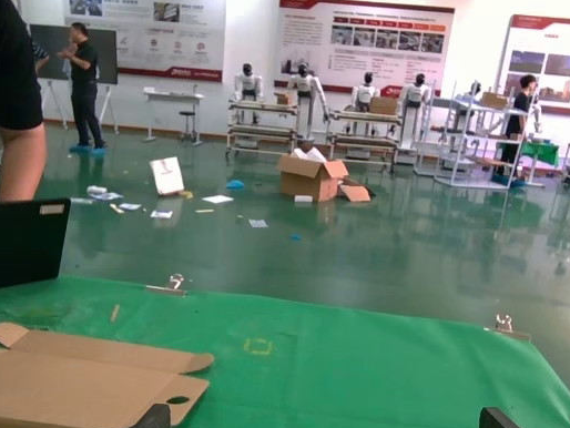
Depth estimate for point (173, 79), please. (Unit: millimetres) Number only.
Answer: 5517
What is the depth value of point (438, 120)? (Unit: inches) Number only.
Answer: 200.0
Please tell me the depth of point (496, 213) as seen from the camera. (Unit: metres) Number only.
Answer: 4.191
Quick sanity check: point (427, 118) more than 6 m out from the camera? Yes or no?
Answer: no
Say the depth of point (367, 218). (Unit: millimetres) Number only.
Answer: 3868
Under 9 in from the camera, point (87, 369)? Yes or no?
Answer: no
